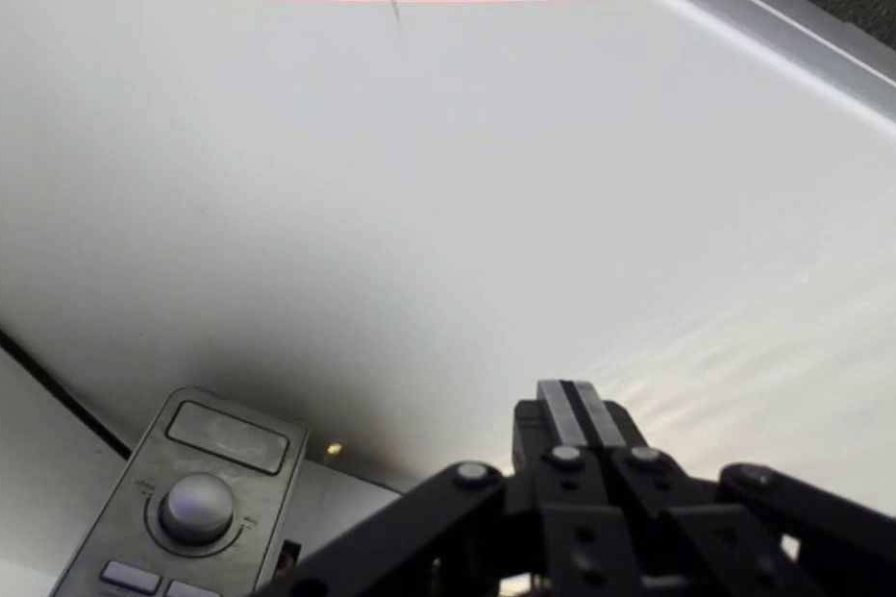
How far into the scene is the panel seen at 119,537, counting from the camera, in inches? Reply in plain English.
The depth of the panel seen at 119,537 is 11.4 in.
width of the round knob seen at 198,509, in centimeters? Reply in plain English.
In reality, the round knob seen at 198,509 is 3.3 cm wide.
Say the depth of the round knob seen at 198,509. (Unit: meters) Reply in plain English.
Relative to the camera, the round knob seen at 198,509 sits at a depth of 0.302 m.
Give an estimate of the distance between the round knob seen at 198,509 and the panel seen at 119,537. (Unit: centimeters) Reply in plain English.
Going straight from the round knob seen at 198,509 to the panel seen at 119,537 covers 3.4 cm.
